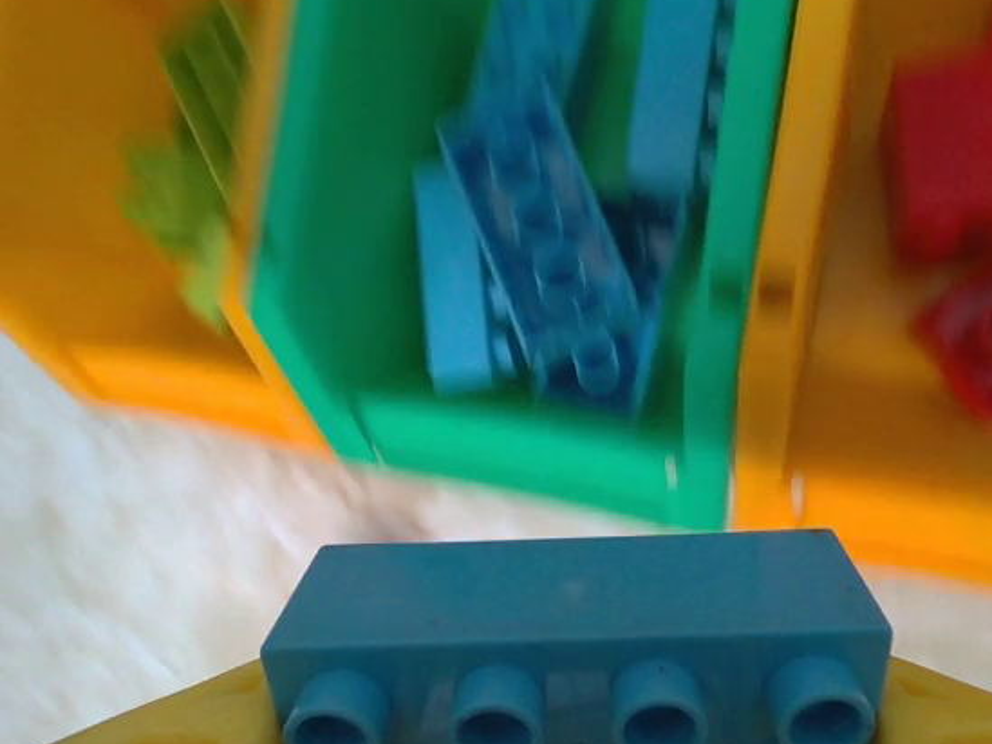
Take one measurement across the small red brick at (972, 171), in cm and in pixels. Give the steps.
Real size ≈ 4.6 cm
Endpoints: (958, 56), (983, 250)
Size in the image = √((983 − 958)² + (250 − 56)²) = 196 px
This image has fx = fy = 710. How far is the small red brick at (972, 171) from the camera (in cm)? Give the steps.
Distance from the camera = focal length × real size / size in the image = 710 × 4.6 / 196 = 16.7 cm
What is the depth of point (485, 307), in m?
0.205
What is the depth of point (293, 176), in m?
0.172
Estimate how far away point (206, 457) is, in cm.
28.2
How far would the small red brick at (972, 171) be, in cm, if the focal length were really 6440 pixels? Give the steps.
Distance from the camera = focal length × real size / size in the image = 6440 × 4.6 / 196 = 151.1 cm
